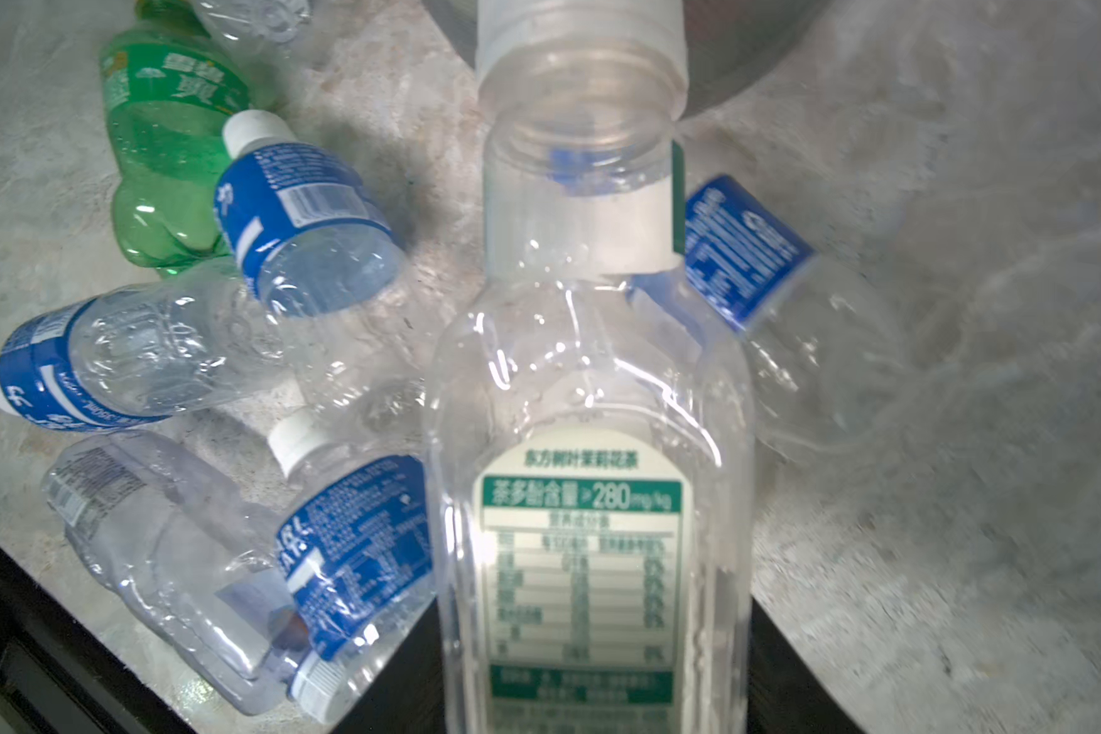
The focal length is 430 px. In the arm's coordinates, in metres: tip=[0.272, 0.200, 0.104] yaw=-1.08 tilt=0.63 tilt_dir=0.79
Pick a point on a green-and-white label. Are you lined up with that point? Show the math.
Green-and-white label: at (145, 70)
Where the gripper would land if lowered vertically: (632, 500)
Gap right in the image ≈ -0.221 m
Gap up in the image ≈ 0.189 m
Image right, in the arm's axes = (cos(yaw), sin(yaw)) = (cos(-1.08), sin(-1.08)) = (0.471, -0.882)
Image up, in the arm's axes = (-sin(yaw), cos(yaw)) = (0.882, 0.471)
Move = gap right × image right + gap up × image up = -0.221 × (0.471, -0.882) + 0.189 × (0.882, 0.471) = (0.063, 0.284) m
Target = tip + move = (0.272, 0.200) + (0.063, 0.284) = (0.335, 0.484) m
Distance to move = √(0.063² + 0.284²) = 0.291 m
Lined up (within 0.02 m)? 0.291 ≥ 0.02, so no
